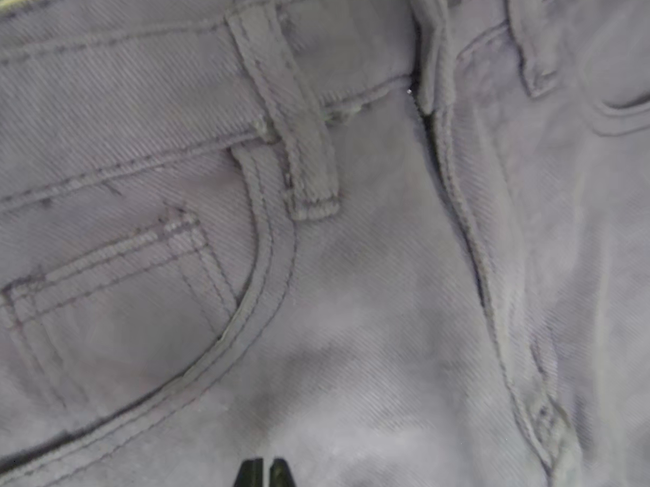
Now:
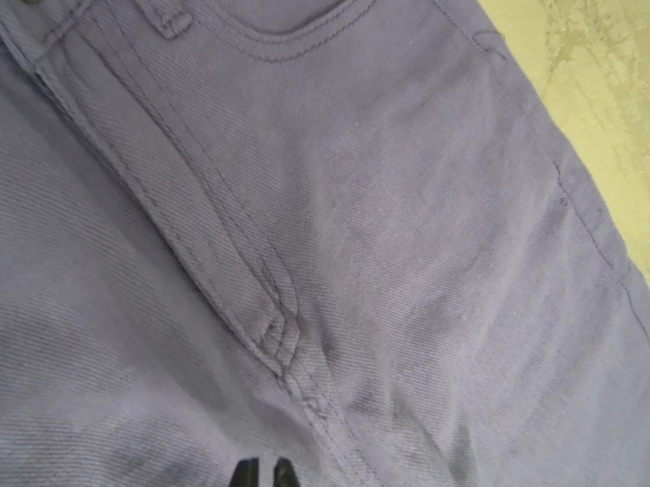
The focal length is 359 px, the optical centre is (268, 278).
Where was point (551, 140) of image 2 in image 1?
out of view
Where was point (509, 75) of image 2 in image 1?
out of view
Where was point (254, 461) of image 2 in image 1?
on the gripper
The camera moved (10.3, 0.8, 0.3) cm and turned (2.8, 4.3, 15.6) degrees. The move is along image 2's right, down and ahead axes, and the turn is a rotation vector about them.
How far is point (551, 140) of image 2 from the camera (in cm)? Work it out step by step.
Match in image 1: out of view, so can't triangulate
Depth ≈ 20.7 cm
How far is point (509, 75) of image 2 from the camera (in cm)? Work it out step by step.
Match in image 1: out of view, so can't triangulate
Depth ≈ 19.7 cm
